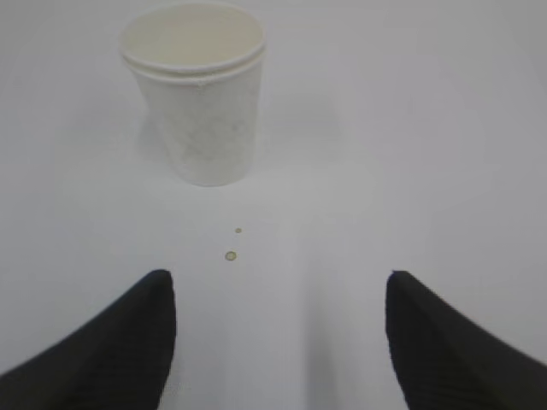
Question: I'm trying to figure out if the paper cup at column 198, row 95 or pixel column 505, row 172 is closer to the camera. Which?
Answer: paper cup at column 198, row 95

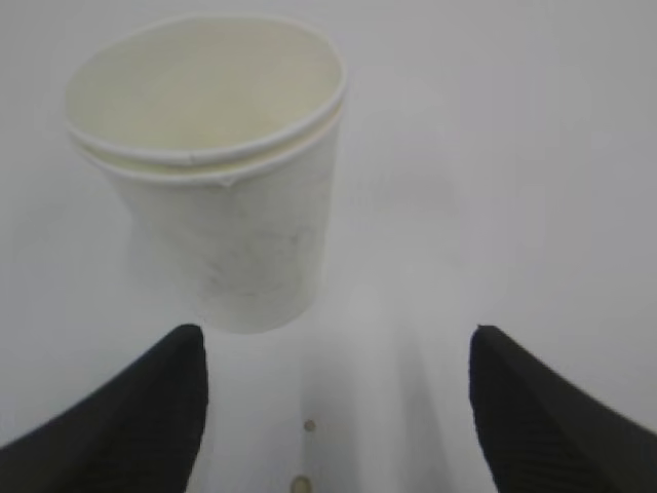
Question: I'm trying to figure out if the cup at column 221, row 175 or pixel column 44, row 226 is closer to the camera. Which?
Answer: cup at column 221, row 175

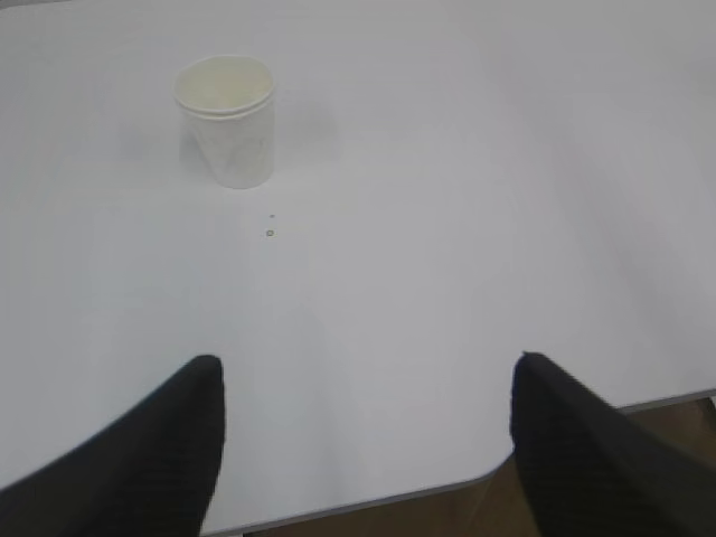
Question: I'm trying to figure out if the paper cup at column 226, row 122 or pixel column 278, row 47 is closer to the camera. Which?
Answer: paper cup at column 226, row 122

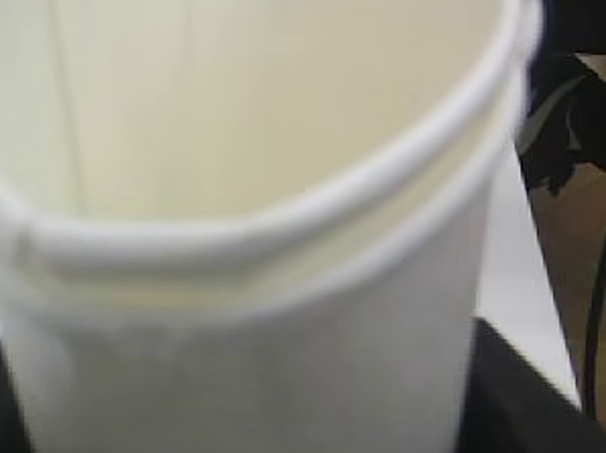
Question: I'm trying to figure out if the cup at column 240, row 285 or pixel column 552, row 114 is closer to the camera. Which?
Answer: cup at column 240, row 285

